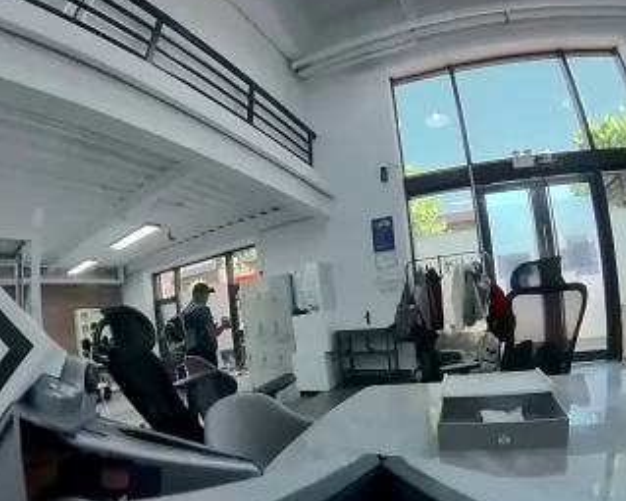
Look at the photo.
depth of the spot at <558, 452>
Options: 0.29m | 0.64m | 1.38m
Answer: 0.29m
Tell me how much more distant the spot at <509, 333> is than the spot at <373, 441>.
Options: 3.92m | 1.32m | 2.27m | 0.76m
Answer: 0.76m
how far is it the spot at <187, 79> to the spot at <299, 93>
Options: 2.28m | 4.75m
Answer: 2.28m
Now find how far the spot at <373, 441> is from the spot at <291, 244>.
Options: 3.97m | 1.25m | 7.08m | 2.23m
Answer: 3.97m
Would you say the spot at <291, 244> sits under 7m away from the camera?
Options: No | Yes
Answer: Yes
